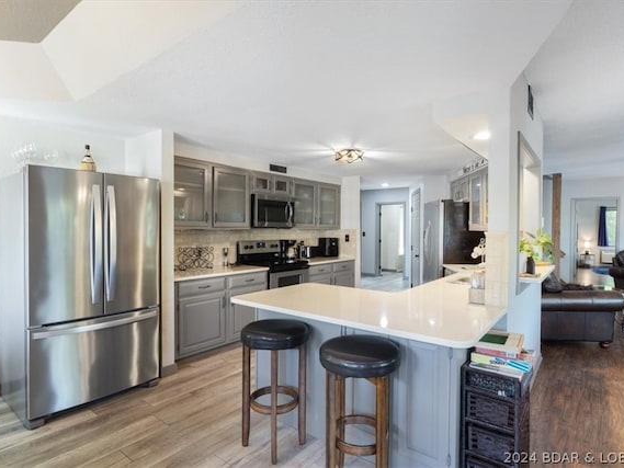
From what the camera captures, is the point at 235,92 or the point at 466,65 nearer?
the point at 466,65

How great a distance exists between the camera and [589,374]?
3299mm

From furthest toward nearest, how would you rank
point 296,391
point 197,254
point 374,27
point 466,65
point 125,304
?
point 197,254, point 125,304, point 296,391, point 466,65, point 374,27

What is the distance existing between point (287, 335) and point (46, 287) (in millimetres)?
1779

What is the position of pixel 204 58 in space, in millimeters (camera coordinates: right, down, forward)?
(-574, -940, 1924)

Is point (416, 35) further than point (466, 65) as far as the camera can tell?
No

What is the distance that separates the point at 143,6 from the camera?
5.78 ft

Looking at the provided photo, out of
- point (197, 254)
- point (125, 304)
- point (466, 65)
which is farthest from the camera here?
point (197, 254)

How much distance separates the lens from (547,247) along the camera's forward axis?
11.1 feet

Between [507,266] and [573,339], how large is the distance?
2687mm

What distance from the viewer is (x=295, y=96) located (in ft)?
8.14

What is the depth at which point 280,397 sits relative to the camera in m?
2.54

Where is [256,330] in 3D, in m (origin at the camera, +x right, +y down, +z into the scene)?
(-0.34, 0.59, 2.19)

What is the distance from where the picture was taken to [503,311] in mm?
2112

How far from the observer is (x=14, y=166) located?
3.06m

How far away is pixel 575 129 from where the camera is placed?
12.5 ft

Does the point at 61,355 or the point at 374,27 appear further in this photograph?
the point at 61,355

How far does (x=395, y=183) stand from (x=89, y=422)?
6495mm

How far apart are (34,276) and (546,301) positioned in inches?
187

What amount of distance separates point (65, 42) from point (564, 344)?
5.50m

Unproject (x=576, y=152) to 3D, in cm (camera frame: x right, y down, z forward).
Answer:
(381, -117, 503)

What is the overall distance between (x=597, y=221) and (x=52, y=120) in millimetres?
9916

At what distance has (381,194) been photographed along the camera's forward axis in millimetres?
9282
